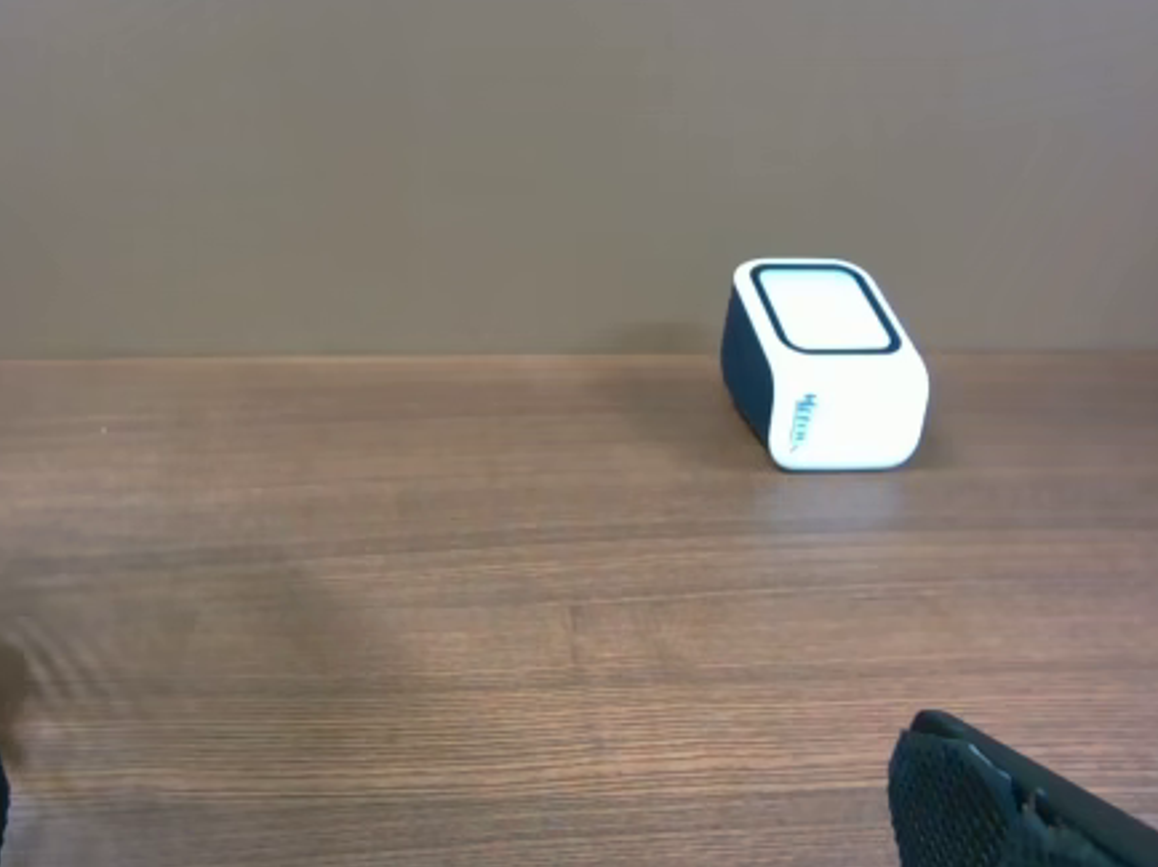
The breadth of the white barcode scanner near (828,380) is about 11.4 cm.
